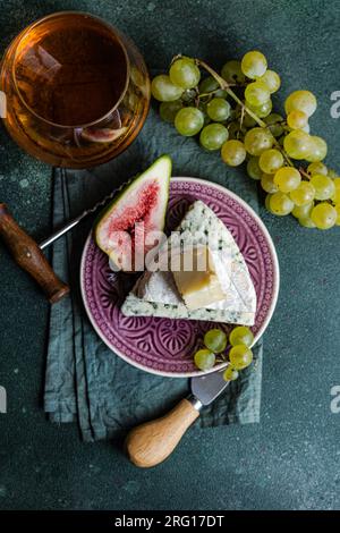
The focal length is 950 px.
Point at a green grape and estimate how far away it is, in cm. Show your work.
Location: (164, 89)
Edges: (152, 81), (178, 98)
Size in the image = sqrt((178 - 152)^2 + (98 - 81)^2) = 31 px
Real size ≈ 2.4 cm
Distance = focal length * real size / size in the image = 950 * 2.4 / 31 = 73.5 cm
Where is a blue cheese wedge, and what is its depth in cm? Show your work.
Location: (210, 285)
Edges: (127, 315), (239, 251)
Size in the image = sqrt((239 - 127)^2 + (315 - 251)^2) = 129 px
Real size ≈ 10.2 cm
Distance = focal length * real size / size in the image = 950 * 10.2 / 129 = 75.1 cm
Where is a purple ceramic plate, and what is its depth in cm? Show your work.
Location: (167, 332)
Edges: (108, 344), (260, 219)
Size in the image = sqrt((260 - 108)^2 + (344 - 219)^2) = 197 px
Real size ≈ 15.7 cm
Distance = focal length * real size / size in the image = 950 * 15.7 / 197 = 75.7 cm
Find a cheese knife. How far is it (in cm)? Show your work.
Location: (172, 422)
Edges: (132, 462), (224, 369)
Size in the image = sqrt((224 - 132)^2 + (462 - 369)^2) = 131 px
Real size ≈ 10.5 cm
Distance = focal length * real size / size in the image = 950 * 10.5 / 131 = 76.1 cm
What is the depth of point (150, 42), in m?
0.789
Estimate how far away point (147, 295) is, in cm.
73.8
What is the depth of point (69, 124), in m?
0.689
